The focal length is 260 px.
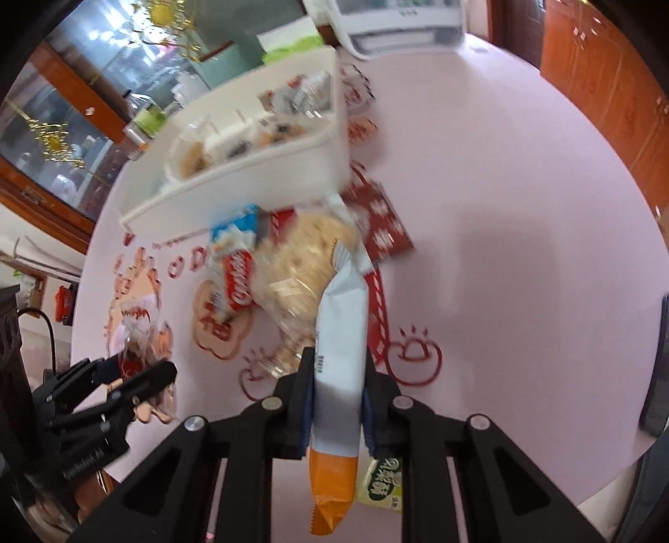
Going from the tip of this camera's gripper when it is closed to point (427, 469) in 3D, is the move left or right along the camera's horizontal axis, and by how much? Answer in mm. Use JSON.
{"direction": "right", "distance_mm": 21}

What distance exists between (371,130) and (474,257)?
0.198 metres

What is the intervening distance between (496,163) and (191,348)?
38.8 cm

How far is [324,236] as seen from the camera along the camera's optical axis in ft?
0.637

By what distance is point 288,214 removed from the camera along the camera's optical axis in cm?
25.7

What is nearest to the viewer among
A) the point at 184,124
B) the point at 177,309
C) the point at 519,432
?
the point at 519,432

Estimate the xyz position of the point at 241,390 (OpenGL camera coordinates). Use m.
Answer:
(-0.087, -0.095, -0.211)

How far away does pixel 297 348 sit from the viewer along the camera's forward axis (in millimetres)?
175

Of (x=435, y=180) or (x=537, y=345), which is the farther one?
(x=435, y=180)

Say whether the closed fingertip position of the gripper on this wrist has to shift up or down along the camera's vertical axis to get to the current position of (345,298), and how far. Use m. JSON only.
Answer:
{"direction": "up", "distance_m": 0.032}

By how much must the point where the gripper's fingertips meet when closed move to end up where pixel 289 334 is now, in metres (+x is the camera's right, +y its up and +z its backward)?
(-0.035, 0.002, -0.053)

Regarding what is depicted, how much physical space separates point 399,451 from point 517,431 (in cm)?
15.8

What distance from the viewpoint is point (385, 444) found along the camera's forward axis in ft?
0.201

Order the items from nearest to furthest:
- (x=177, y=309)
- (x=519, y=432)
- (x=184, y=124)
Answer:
(x=519, y=432)
(x=177, y=309)
(x=184, y=124)

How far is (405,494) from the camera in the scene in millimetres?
45

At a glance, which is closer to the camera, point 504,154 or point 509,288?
point 509,288

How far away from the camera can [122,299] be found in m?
0.316

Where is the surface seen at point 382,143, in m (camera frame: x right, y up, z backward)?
(0.054, 0.166, -0.257)

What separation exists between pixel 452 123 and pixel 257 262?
0.924 ft

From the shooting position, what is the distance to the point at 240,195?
0.225 m

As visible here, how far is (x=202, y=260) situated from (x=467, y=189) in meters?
0.302

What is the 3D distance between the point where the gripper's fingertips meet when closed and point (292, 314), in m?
0.063

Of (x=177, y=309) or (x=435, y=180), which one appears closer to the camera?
(x=435, y=180)

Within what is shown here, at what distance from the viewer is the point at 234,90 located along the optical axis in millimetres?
293

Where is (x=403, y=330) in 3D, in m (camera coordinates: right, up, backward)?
(0.053, -0.033, -0.191)

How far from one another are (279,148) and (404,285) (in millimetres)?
146

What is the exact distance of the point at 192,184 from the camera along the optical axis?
0.196 metres
